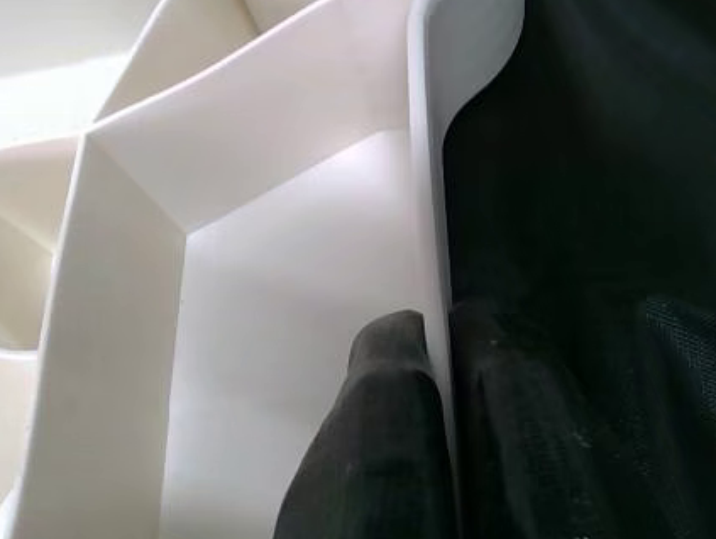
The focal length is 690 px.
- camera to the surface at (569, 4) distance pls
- 5.5 inches.
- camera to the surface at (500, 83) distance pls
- 5.4 inches.
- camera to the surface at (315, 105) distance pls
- 5.4 inches.
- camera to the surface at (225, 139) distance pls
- 5.5 inches.
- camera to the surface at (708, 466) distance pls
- 3.8 inches.
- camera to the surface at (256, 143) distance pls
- 5.6 inches.
